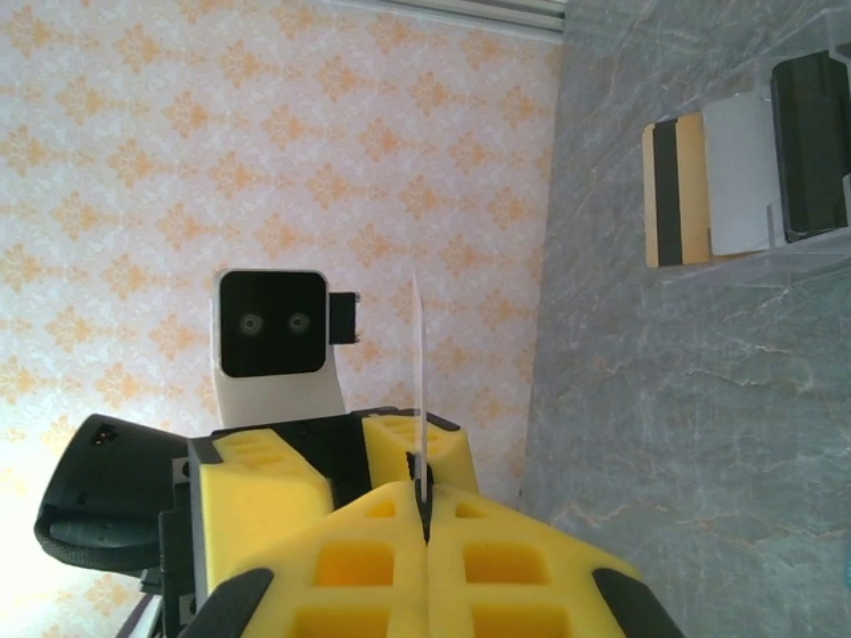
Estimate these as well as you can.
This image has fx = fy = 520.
In a mirror-image copy of this picture, where would the brown card at 656,193 be relative to the black card at 811,146: right or left?
Right
To carry the brown card at 656,193 over to the black card at 811,146, should the arm head toward the left side of the frame?
No
